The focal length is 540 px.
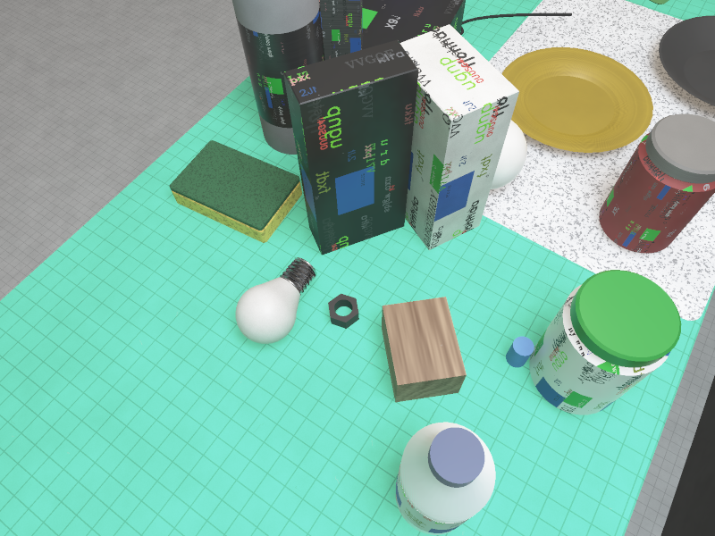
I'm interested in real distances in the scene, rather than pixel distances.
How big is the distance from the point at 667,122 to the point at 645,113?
0.17 metres

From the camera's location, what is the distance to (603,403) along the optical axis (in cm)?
40.9

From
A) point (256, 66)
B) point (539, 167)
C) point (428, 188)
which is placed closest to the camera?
point (428, 188)

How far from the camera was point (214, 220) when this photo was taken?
0.55 metres

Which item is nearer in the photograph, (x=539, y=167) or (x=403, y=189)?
(x=403, y=189)

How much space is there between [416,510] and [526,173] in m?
0.38

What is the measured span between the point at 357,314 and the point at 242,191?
0.564ft

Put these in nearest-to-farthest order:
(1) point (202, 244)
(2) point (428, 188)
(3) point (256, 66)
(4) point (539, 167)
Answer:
(2) point (428, 188), (3) point (256, 66), (1) point (202, 244), (4) point (539, 167)

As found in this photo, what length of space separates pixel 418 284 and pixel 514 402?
13.4 cm

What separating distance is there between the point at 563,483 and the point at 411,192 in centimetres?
27.4

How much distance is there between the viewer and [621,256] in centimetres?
51.7

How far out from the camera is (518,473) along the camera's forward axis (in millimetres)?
419

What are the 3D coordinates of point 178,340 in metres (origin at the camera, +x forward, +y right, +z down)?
(0.482, -0.160, 0.065)

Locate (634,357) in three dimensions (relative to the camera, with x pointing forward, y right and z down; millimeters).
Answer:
(341, 175, 57)

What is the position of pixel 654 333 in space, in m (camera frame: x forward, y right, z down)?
(0.349, 0.193, 0.043)

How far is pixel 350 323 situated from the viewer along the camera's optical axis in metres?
0.48

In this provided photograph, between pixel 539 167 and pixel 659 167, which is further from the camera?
pixel 539 167

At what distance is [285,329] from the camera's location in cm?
45.2

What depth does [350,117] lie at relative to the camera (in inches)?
15.36

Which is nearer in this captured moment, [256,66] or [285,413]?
[285,413]

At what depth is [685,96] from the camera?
62.8 centimetres

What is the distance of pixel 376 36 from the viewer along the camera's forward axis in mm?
606

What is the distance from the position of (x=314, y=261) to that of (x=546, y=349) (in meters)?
0.23
